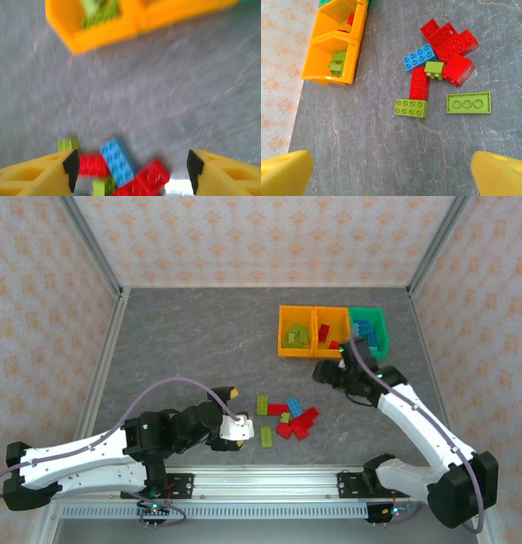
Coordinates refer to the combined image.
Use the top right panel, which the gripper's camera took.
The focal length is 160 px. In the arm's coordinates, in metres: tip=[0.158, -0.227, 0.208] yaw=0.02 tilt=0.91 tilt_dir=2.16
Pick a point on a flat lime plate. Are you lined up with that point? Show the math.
Flat lime plate: pixel (468, 102)
Spot straight below the gripper: (466, 148)
Offset right in the image ≈ 0.014 m
Offset up in the image ≈ 0.071 m
Image right, in the arm's axes = (cos(yaw), sin(yaw)) = (cos(0.02), sin(0.02)) = (1.000, 0.020)
Image up, in the arm's axes = (-sin(yaw), cos(yaw)) = (-0.020, 1.000)
Move = offset right * image right + offset up * image up = 0.014 * (1.000, 0.020) + 0.071 * (-0.020, 1.000) = (0.013, 0.071) m
New position = tip + move = (0.158, -0.227) + (0.013, 0.071) = (0.171, -0.156) m
Length of the move = sqrt(0.013^2 + 0.071^2) = 0.072 m
Lined up (within 0.02 m)? 0.072 >= 0.02, so no
